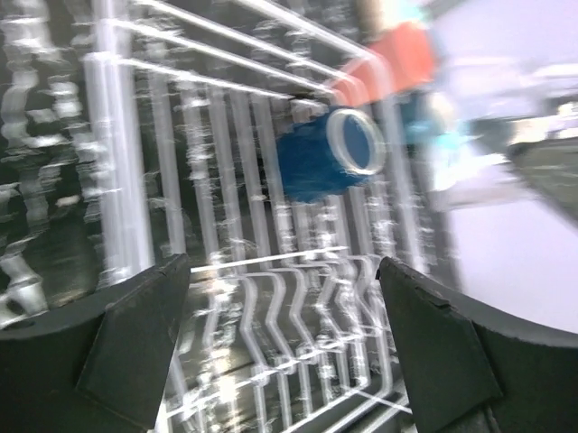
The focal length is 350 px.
- Given that the dark navy mug won't move, must the dish rack seen at (181,110) go left or right to reach it?
- Right
- Assess: does a 20 inches forward motion of the gripper leave the fingertips short of the dish rack seen at (181,110)?
- Nope
- Is a 3.1 inches forward movement of the gripper going to overshoot the dark navy mug with the fingertips?
- Nope
